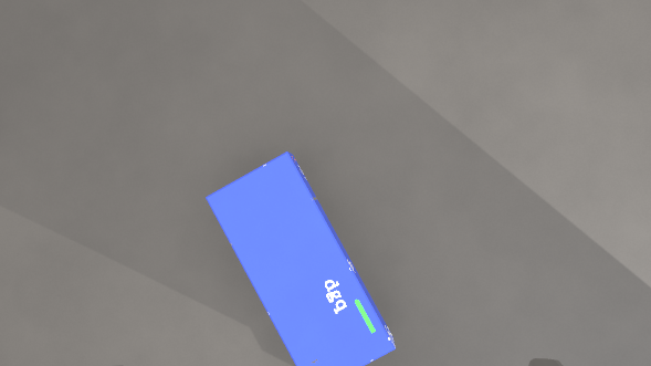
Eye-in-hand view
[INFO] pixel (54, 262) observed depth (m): 0.254
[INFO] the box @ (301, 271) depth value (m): 0.224
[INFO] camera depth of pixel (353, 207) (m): 0.243
